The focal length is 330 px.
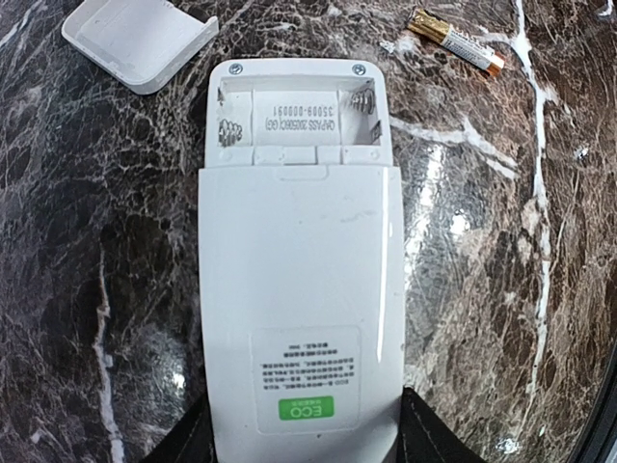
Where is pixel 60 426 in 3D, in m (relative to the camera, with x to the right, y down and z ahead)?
(-0.092, 0.074, 0.088)

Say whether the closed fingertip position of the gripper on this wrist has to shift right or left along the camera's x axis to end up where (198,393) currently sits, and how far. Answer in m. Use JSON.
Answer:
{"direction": "left", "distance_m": 0.036}

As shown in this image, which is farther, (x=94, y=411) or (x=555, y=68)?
(x=555, y=68)

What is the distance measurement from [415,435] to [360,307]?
0.131ft

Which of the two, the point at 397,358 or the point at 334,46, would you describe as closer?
the point at 397,358

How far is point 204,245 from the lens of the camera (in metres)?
0.08

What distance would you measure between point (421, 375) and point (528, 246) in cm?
6.7

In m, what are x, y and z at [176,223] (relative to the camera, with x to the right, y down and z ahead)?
(-0.038, -0.003, 0.098)

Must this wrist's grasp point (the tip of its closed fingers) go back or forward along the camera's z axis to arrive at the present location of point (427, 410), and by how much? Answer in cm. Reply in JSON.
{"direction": "back", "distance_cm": 1.7}

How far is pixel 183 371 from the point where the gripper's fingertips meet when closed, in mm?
41

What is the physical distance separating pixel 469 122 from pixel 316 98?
61 mm

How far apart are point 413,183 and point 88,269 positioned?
11.3 centimetres

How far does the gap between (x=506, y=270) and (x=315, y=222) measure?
81 mm

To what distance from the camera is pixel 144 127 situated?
0.321 feet

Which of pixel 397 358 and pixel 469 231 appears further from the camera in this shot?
pixel 469 231

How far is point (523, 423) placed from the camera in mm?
108

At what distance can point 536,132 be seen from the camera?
0.376ft

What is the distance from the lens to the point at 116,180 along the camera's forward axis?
0.10m

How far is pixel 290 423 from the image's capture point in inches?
3.14

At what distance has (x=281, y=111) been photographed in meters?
0.10

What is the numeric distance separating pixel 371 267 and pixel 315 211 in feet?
0.07

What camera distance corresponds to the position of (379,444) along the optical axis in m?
0.08

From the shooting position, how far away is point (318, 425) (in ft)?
0.26

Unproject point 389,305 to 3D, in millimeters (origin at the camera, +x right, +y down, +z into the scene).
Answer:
(23, 19, 83)

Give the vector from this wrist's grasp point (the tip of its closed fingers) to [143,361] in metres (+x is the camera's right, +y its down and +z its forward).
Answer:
(-0.054, -0.012, 0.002)
